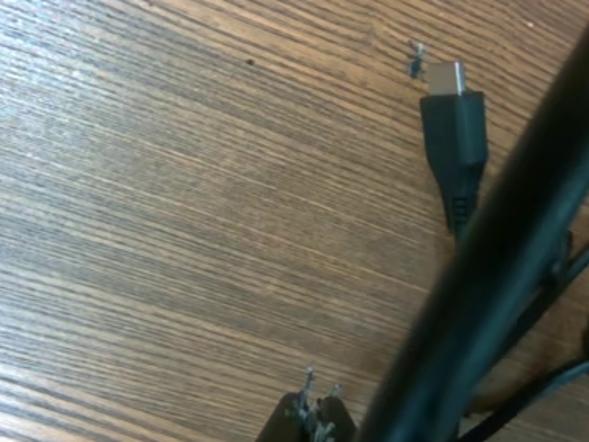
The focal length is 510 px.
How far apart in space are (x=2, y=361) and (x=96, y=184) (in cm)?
6.5

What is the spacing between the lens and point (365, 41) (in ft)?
0.537

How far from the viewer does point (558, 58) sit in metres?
0.169

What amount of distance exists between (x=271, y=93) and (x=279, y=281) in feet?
0.199

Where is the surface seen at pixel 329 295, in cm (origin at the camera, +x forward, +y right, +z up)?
(17.1, 1.2, -2.5)

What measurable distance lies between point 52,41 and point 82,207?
0.050 meters

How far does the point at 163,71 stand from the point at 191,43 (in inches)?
0.48

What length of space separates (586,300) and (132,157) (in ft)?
0.544

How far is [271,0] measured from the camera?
0.160 metres

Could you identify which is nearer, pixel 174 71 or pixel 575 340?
pixel 174 71

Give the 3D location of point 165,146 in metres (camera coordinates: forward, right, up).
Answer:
(0.162, -0.040, 0.023)

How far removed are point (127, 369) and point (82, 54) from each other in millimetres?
100

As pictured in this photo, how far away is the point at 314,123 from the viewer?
16.5cm

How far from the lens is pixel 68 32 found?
156 millimetres

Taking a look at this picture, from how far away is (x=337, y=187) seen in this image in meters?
0.168

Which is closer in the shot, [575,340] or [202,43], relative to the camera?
[202,43]

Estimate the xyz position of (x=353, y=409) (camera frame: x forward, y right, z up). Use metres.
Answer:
(0.176, 0.021, -0.067)

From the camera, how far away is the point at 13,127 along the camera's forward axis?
0.517 ft

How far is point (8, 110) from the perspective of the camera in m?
0.157

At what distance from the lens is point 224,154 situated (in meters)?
0.164
